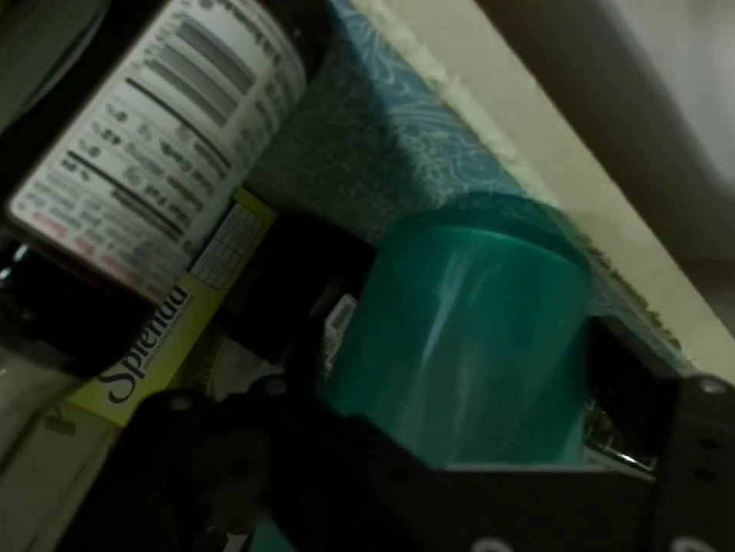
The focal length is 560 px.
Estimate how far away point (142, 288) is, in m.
0.11
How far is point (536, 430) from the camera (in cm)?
13.5
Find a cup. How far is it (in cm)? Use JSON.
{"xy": [465, 346], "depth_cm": 13.5}
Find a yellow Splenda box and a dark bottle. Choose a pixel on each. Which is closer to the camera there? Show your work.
Yellow Splenda box: pixel (161, 346), depth ~ 32.4 cm
Dark bottle: pixel (161, 145), depth ~ 10.6 cm
Comparison: 10.6 < 32.4
Closer to the camera: dark bottle
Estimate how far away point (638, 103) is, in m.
0.24
